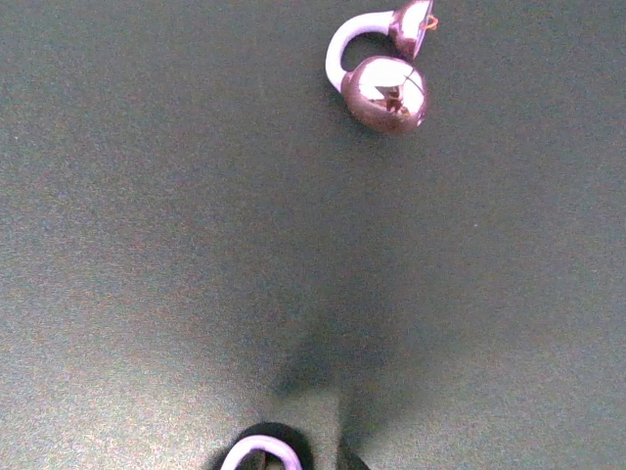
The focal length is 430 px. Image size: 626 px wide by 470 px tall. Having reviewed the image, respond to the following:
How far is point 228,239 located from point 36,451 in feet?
0.24

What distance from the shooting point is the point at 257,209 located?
0.339ft

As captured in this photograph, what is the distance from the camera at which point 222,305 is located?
10.5 centimetres

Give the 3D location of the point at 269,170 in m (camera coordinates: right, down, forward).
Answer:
(-0.011, -0.016, 0.103)

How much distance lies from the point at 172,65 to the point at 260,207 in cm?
4.0

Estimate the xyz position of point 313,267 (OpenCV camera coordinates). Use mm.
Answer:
(0, 8, 106)

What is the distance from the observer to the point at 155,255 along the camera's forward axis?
0.10 metres

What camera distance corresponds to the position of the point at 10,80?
0.315ft

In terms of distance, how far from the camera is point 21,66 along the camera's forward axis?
96mm

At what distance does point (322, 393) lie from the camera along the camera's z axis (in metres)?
0.11

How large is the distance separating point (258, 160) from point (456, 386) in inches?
3.02

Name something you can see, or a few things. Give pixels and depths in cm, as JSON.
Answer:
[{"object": "lavender curve", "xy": [260, 444], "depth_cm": 10.4}]

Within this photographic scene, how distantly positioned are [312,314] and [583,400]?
0.247ft

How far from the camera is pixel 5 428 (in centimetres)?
10.3

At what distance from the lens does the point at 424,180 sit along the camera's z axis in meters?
0.11
